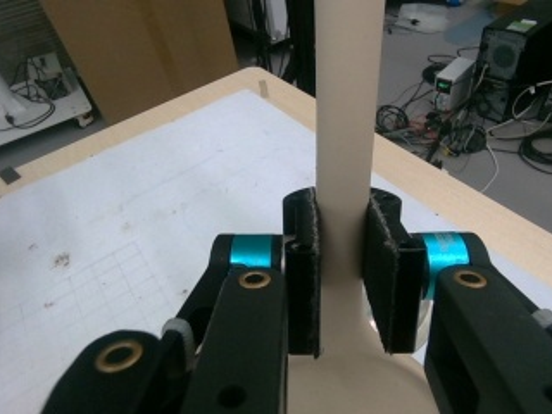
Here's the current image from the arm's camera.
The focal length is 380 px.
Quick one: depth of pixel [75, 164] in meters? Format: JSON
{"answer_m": 0.54}

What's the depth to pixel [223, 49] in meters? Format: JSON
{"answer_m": 1.90}

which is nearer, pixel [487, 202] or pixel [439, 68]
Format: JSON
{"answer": "pixel [487, 202]"}

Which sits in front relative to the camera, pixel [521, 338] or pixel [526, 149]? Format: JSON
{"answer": "pixel [521, 338]"}

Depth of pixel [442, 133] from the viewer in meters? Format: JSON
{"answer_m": 1.42}

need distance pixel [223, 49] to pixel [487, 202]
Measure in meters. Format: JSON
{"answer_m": 1.77}

